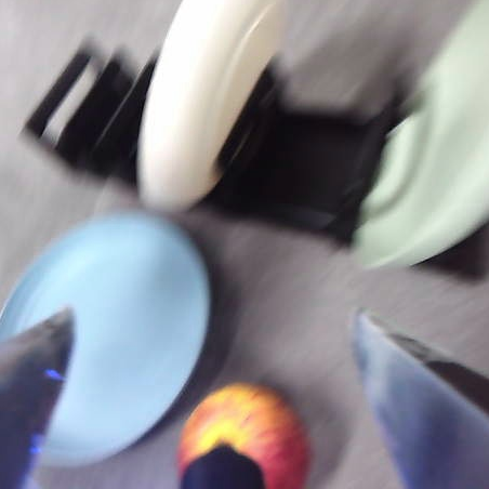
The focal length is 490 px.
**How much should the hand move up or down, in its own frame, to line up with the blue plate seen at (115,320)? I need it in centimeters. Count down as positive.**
+14.6

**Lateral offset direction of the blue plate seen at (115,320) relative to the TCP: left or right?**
left

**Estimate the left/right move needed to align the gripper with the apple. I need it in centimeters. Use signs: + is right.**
+1.6

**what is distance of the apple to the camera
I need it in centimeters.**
26.3

